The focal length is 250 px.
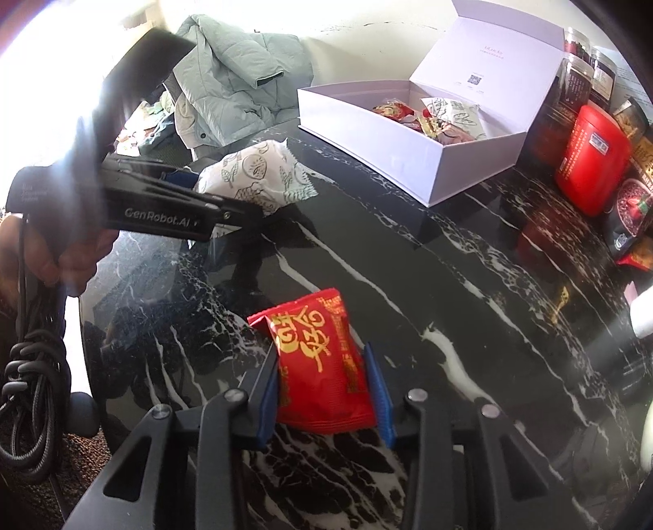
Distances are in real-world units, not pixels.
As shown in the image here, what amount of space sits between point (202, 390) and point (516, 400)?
184mm

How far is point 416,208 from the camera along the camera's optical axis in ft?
0.637

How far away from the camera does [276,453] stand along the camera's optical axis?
10.2 centimetres

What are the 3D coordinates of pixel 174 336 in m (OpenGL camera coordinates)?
(-0.097, -0.035, -0.139)

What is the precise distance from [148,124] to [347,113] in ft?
6.675

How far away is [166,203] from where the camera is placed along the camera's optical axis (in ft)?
0.308

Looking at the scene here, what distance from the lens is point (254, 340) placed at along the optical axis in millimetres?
137

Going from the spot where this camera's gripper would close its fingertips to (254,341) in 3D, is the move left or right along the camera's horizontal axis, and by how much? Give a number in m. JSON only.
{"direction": "left", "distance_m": 0.041}

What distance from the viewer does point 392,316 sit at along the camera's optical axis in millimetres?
142

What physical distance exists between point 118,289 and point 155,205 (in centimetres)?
13.2

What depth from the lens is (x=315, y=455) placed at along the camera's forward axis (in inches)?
4.00

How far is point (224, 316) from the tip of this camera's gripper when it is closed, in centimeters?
6.7

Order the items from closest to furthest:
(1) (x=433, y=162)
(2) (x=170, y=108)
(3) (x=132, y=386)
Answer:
(3) (x=132, y=386) → (1) (x=433, y=162) → (2) (x=170, y=108)

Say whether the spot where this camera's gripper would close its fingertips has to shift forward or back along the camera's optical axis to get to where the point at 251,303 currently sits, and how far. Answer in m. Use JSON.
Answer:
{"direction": "forward", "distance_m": 0.022}

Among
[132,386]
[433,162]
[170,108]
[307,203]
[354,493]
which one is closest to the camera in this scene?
[354,493]

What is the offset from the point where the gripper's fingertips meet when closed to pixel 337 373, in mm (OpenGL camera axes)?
(5, -2, 27)

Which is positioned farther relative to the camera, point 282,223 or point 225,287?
point 282,223

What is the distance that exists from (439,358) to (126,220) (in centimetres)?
17.5

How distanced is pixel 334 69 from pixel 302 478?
0.967 metres

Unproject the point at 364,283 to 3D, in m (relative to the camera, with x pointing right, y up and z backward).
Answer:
(0.025, 0.000, -0.156)

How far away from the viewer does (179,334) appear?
5.52 inches

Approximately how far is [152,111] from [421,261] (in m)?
2.165

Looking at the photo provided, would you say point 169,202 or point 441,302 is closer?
point 169,202

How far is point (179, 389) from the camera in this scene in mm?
120

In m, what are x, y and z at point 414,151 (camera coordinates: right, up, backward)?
(0.072, 0.105, -0.171)

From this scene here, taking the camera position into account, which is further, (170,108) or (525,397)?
(170,108)

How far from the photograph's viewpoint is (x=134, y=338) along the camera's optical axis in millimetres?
138
